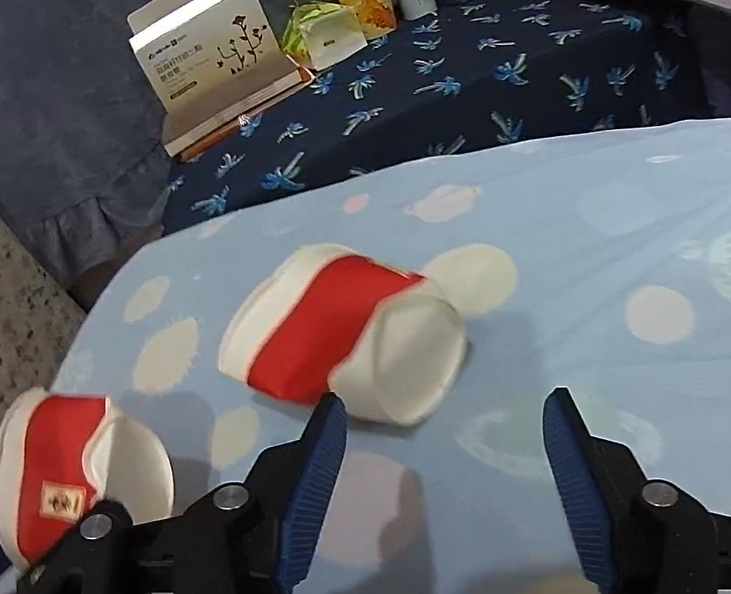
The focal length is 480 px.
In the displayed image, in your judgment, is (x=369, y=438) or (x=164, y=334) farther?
(x=164, y=334)

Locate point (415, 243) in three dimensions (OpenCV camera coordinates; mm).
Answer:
(26, -28, 252)

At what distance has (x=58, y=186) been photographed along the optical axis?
66.9 cm

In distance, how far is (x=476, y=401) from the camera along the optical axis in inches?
7.03

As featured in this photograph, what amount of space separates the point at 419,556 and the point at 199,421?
140 millimetres

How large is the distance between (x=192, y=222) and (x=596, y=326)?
400 millimetres

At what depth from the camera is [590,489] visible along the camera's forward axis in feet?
0.250

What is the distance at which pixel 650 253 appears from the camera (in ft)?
0.614

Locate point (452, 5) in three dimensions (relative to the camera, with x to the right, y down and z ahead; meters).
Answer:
(0.129, -0.493, 0.694)

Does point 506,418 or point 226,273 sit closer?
point 506,418

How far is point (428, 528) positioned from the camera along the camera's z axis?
15.3 centimetres

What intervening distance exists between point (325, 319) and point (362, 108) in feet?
1.221

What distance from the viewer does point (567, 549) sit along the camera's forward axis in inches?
5.05

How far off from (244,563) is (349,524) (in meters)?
0.107

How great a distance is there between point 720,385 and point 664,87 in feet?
1.839

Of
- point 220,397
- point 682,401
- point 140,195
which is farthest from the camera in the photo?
point 140,195

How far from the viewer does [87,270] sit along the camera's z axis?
2.541 ft

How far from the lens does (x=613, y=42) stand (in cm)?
45.9

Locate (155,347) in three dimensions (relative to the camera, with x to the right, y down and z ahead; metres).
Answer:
(-0.143, 0.034, 0.301)

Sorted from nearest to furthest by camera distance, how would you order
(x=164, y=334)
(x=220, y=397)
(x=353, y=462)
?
(x=353, y=462), (x=220, y=397), (x=164, y=334)

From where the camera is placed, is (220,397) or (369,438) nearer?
(369,438)

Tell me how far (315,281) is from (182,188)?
0.406 meters

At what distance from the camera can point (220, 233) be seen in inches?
14.40
